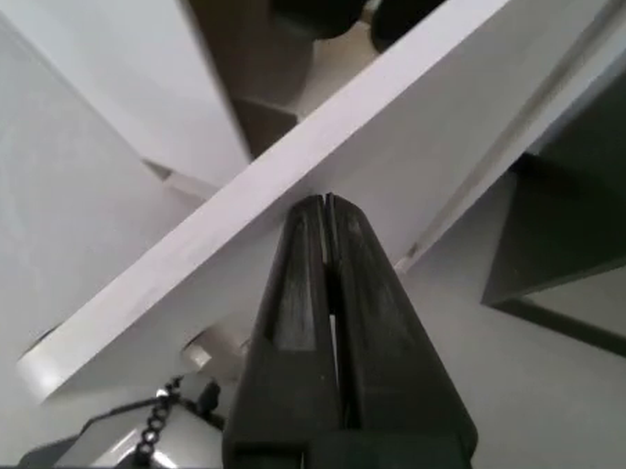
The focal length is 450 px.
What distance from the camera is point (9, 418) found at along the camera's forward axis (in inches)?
38.46

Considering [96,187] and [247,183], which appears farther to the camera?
[96,187]

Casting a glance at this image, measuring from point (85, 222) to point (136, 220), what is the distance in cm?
13.0

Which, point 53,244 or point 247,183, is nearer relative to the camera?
point 247,183

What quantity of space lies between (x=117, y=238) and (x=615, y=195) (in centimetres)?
94.4

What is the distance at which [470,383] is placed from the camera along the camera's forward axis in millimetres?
891

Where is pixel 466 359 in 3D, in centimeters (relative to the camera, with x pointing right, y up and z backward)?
(29.8, -24.4, -90.2)

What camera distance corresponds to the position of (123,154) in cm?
107.4

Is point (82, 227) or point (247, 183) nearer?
point (247, 183)

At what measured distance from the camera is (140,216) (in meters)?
1.037

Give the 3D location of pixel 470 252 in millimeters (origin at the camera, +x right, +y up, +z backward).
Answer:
(321, -37, -949)

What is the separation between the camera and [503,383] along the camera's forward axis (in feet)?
2.901

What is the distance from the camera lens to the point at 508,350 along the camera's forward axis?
2.944 ft

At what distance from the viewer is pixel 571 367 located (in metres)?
0.879

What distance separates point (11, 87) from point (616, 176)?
4.427 ft

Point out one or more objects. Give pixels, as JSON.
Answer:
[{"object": "open door", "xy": [407, 140]}]

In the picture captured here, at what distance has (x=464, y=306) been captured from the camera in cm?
92.4

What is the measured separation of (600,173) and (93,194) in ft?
3.310
